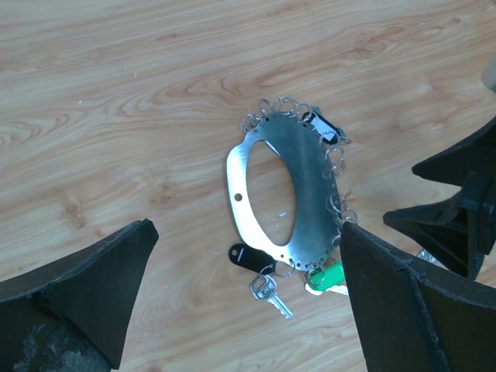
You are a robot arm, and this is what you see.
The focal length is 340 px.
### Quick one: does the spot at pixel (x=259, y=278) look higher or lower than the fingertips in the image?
lower

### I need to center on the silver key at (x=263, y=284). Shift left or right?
right

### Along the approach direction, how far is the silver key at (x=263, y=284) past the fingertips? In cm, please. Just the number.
6

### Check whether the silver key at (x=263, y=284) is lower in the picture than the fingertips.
yes

